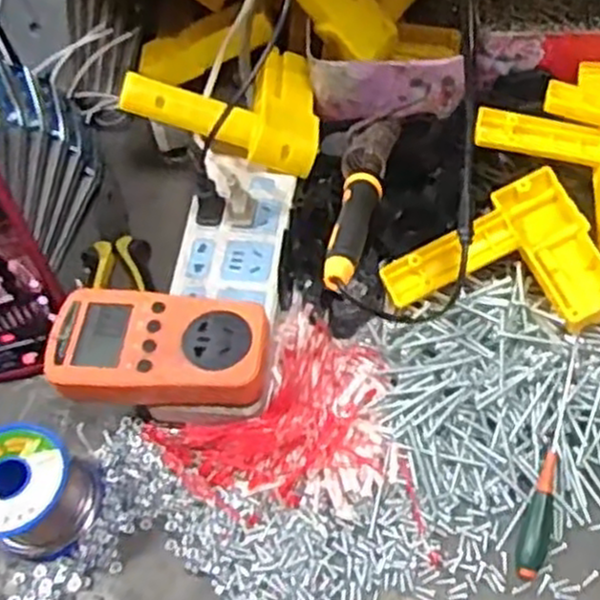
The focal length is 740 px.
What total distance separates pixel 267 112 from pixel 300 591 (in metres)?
0.345

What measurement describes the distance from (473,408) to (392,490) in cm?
7.6

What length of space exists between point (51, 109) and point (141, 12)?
16.3cm

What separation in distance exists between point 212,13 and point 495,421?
1.412 feet

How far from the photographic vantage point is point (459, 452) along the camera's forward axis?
0.471 m

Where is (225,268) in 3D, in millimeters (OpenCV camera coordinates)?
(-50, -23, 545)

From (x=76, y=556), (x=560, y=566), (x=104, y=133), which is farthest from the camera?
(x=104, y=133)

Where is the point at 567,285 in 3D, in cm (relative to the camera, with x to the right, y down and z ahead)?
(18.5, -1.0, 48.4)

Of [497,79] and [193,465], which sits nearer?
[193,465]

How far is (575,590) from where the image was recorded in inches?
16.92

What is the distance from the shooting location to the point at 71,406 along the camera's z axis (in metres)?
0.539

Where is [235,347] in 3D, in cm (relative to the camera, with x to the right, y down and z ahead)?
(-3.7, 2.9, 47.1)

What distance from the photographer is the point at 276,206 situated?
1.865ft

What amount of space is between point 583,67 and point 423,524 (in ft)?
1.226

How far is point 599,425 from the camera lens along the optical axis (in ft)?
1.538

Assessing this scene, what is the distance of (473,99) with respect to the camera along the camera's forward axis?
59.6cm

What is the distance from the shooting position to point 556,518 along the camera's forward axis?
0.449 meters

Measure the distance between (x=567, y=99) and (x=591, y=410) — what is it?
23.7 centimetres

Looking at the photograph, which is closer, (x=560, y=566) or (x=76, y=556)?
(x=560, y=566)

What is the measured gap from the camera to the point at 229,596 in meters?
0.459

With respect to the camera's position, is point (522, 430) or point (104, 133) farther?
point (104, 133)

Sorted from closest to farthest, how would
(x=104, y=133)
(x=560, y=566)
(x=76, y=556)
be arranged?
(x=560, y=566), (x=76, y=556), (x=104, y=133)

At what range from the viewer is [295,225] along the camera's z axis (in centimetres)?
54.8
